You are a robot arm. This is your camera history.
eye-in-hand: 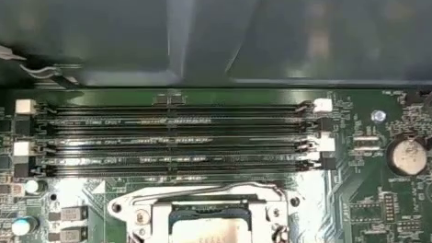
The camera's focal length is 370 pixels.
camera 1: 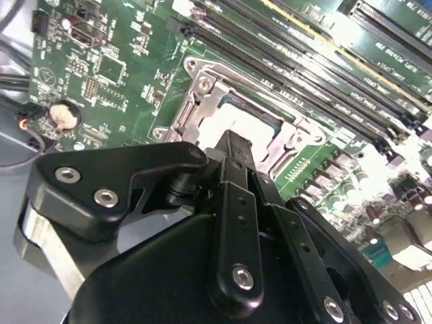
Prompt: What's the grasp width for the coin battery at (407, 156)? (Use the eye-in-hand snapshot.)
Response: Approximately 2.3 cm

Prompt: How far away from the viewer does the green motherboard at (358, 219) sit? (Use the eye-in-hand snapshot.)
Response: Approximately 20.3 cm

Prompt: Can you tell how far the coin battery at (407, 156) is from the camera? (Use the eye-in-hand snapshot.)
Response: Approximately 20.4 cm

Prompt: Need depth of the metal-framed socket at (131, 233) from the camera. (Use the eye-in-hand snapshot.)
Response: Approximately 18.5 cm

